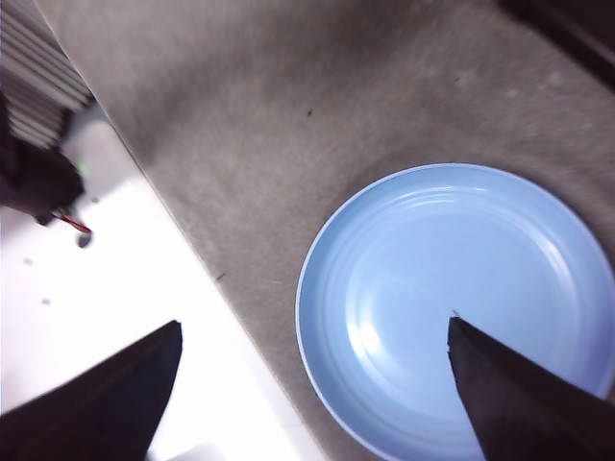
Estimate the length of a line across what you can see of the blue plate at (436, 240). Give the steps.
True size ≈ 19.9 cm
Opposite edges: (311, 381), (591, 236)
Apparent size = √((591 - 311)² + (381 - 236)²) = 315 px
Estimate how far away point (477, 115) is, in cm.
33.0
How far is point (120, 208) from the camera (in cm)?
41.3
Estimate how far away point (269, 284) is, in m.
0.348
